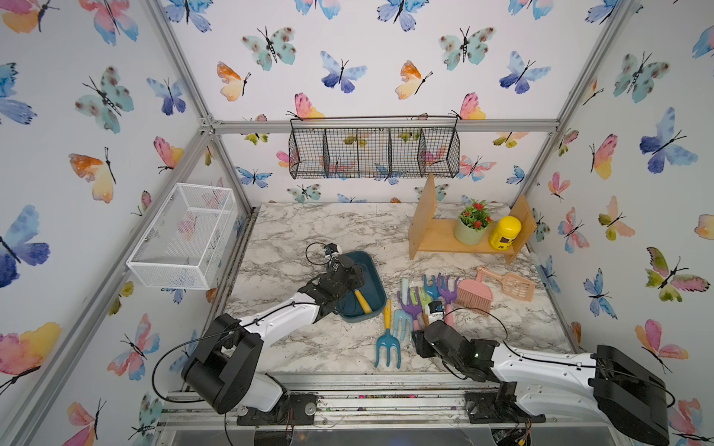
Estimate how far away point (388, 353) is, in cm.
83.6
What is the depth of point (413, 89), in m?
0.89
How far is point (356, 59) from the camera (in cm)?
82.7
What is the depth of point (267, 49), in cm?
80.2
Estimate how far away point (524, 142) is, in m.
1.02
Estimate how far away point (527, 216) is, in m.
0.92
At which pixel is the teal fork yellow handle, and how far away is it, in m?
(388, 342), 0.852 m
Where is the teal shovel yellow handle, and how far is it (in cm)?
(367, 309), 91.1 cm
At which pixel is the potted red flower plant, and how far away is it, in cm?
(473, 222), 92.1 cm
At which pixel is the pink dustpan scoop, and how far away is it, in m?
(524, 289), 0.982 m
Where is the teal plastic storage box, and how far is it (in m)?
(373, 290), 0.966 m
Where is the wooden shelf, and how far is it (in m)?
(427, 234), 1.047 m
